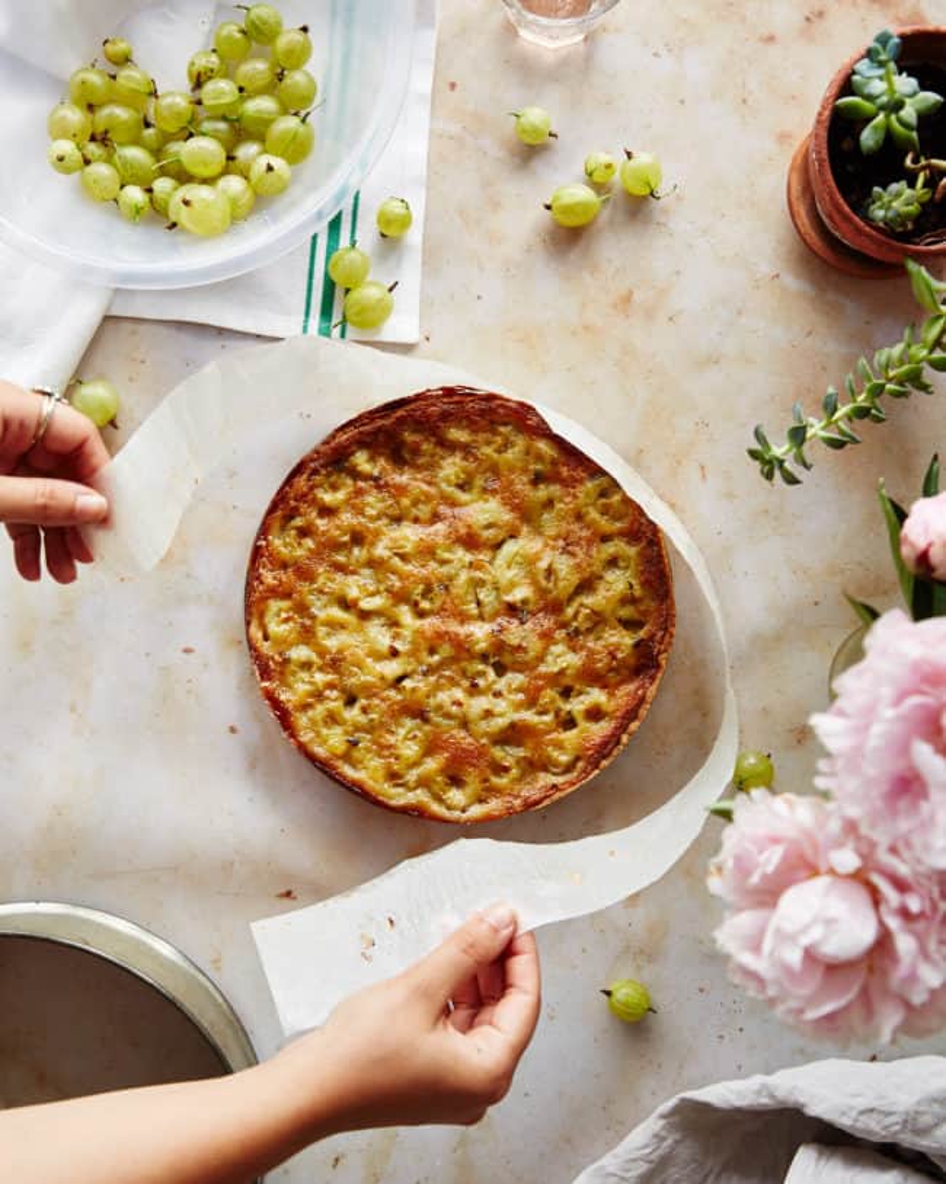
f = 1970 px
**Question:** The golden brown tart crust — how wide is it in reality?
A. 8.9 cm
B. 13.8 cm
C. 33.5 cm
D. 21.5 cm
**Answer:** D.

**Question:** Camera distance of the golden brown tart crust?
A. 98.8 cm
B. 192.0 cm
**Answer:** A.

